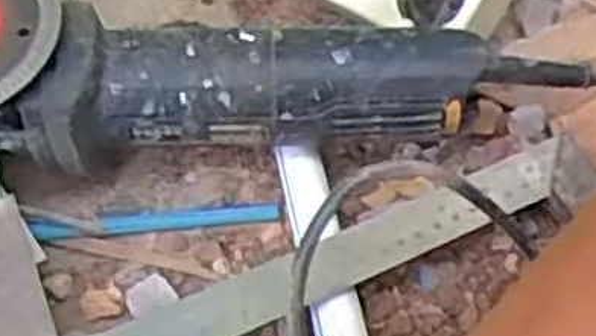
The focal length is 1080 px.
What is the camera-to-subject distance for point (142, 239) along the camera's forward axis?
1.723ft

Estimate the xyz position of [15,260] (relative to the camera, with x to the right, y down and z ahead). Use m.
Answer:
(-0.119, 0.039, 0.454)

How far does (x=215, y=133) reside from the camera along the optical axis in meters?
0.505

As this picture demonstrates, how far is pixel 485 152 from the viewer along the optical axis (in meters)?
0.556

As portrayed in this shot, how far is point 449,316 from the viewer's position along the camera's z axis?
49.5 cm

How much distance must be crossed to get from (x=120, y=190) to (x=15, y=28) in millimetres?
111

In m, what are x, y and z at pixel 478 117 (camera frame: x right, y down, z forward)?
(0.090, -0.025, 0.544)

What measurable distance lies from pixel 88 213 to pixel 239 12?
165mm

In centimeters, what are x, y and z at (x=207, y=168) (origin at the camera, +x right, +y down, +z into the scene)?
(-4.7, 0.0, 55.8)

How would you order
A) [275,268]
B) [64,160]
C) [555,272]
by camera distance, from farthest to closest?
[64,160]
[275,268]
[555,272]

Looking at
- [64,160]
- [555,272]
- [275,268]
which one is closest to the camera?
[555,272]

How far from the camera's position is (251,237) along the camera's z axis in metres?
0.527

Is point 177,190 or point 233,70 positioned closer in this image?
point 233,70

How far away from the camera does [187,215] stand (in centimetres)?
53.4

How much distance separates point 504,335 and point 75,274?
0.294 m

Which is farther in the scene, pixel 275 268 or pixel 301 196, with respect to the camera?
pixel 301 196

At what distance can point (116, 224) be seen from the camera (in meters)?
0.526

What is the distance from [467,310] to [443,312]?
0.037 ft

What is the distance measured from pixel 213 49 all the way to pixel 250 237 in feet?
0.313

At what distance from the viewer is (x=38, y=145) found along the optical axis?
0.493 meters

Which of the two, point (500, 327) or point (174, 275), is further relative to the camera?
point (174, 275)

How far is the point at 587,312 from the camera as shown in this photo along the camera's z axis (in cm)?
26.1

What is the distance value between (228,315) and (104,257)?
100 millimetres
